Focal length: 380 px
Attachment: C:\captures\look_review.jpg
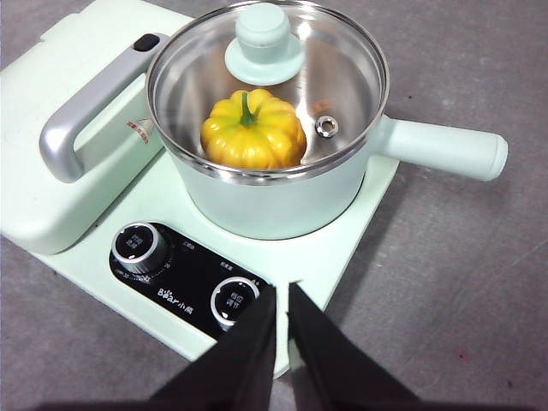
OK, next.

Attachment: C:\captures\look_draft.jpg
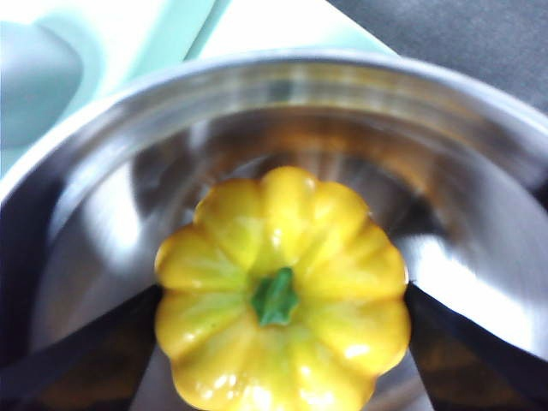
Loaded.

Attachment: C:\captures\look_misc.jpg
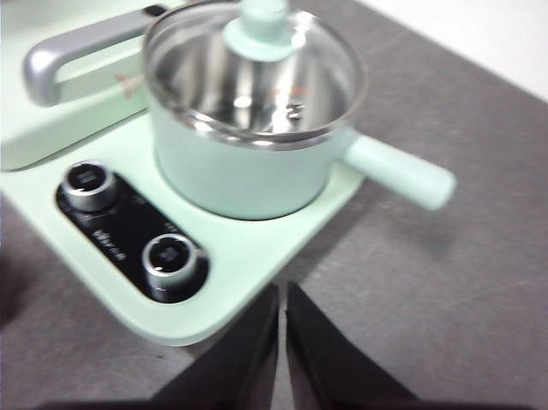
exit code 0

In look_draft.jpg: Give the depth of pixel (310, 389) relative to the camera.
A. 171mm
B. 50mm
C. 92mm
C. 92mm
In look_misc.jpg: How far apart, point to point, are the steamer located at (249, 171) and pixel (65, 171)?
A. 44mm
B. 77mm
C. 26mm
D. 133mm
D. 133mm
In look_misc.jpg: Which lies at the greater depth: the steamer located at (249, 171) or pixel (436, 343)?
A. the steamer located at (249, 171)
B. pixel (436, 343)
B. pixel (436, 343)
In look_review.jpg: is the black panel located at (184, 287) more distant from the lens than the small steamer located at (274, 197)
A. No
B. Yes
B. Yes
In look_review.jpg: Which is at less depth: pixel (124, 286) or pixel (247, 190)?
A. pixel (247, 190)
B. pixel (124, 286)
A. pixel (247, 190)
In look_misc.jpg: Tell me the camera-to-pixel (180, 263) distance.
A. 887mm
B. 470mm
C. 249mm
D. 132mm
C. 249mm
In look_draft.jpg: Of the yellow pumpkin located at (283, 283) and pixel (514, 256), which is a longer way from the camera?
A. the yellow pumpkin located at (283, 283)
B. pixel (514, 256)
B. pixel (514, 256)
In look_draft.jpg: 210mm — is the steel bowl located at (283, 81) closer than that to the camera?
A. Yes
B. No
A. Yes
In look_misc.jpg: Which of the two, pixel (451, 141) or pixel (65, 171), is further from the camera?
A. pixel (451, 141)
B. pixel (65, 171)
A. pixel (451, 141)
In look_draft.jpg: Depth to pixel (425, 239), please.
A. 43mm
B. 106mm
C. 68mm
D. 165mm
D. 165mm
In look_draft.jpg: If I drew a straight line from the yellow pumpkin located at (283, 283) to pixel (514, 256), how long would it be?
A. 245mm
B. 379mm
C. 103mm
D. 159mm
C. 103mm
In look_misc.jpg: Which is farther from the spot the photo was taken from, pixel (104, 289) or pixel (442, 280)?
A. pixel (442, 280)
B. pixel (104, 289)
A. pixel (442, 280)
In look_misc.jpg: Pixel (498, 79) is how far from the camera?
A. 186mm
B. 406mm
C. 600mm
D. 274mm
C. 600mm
